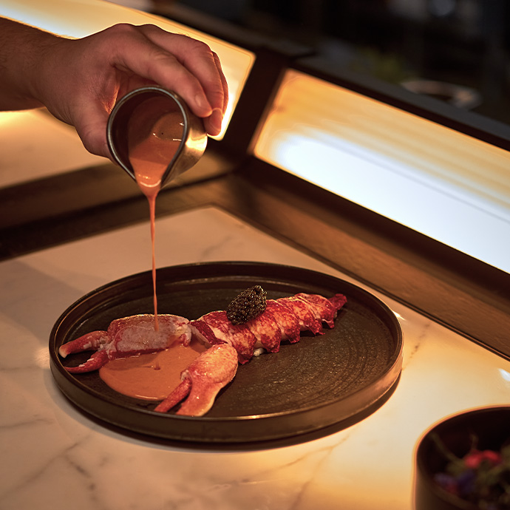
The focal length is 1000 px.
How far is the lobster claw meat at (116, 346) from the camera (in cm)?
79.4
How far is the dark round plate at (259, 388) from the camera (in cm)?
78.5
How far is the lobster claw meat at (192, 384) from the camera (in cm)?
74.3
